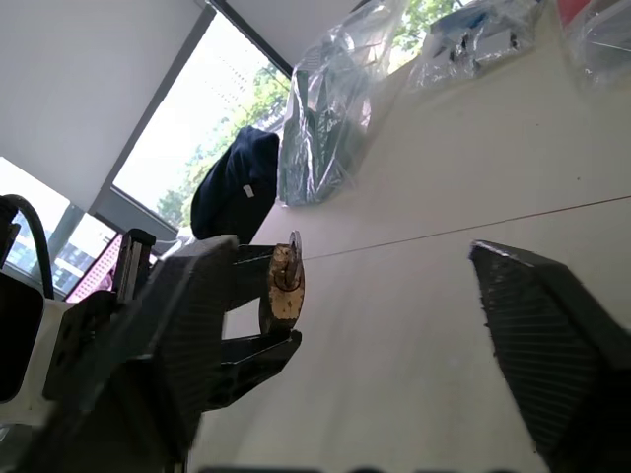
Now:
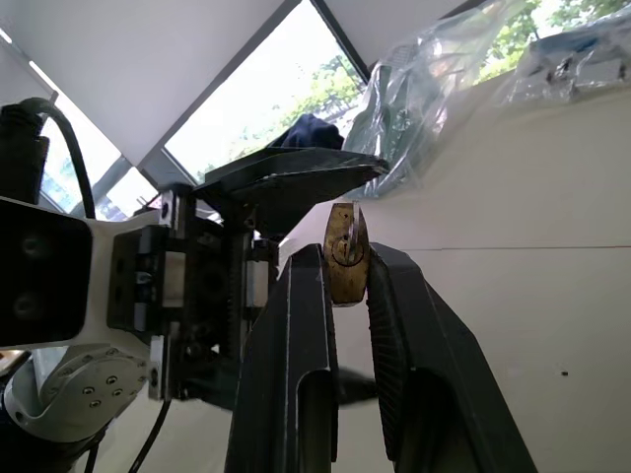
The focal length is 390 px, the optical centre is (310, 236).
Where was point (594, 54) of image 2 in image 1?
[485, 28]
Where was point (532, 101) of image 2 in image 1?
[443, 82]
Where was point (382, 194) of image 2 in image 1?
[323, 197]
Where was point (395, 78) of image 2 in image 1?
[314, 80]
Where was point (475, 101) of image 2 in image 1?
[393, 88]
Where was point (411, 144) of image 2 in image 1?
[337, 144]
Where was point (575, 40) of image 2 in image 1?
[467, 17]
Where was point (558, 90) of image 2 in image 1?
[462, 67]
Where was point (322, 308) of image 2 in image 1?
on the gripper
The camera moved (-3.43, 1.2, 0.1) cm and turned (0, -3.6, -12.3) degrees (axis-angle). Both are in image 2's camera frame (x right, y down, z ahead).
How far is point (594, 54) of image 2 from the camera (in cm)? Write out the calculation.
In image 1: (485, 28)
Lens distortion: small
Without the rotation = (485, 28) rotated by (0, 3.6, 12.3) degrees = (558, 67)
Parallax in x = 558 − 594 = -36 px
Pixels from centre = 558 − 310 = 248 px
Depth = (focal length × move right − pixels from centre × move ahead) / parallax = (390 × (-3.43) − 248 × 0.1) / (-36) = (-1337.7 − 24.8) / (-36) = -1362.5 / (-36) = 37.8 cm
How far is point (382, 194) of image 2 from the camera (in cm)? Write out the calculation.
In image 1: (323, 197)
Lens distortion: small
Without the rotation = (323, 197) rotated by (0, 3.6, 12.3) degrees = (355, 203)
Parallax in x = 355 − 382 = -27 px
Pixels from centre = 355 − 310 = 45 px
Depth = (focal length × move right − pixels from centre × move ahead) / parallax = (390 × (-3.43) − 45 × 0.1) / (-27) = (-1337.7 − 4.5) / (-27) = -1342.2 / (-27) = 49.7 cm
